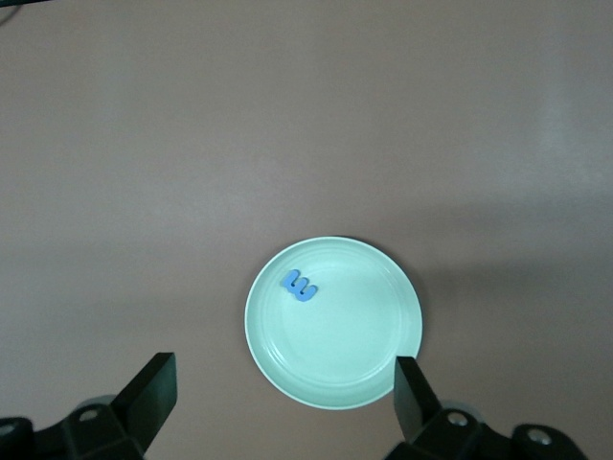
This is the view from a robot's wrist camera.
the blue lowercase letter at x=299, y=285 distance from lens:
43.8 centimetres
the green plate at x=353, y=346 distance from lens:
43.9 centimetres
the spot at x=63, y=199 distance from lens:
47.6 centimetres
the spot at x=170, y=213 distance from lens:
46.1 centimetres
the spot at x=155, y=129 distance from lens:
45.6 centimetres
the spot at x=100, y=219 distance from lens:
47.2 centimetres
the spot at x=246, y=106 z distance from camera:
44.1 centimetres
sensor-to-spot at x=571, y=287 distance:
41.2 centimetres
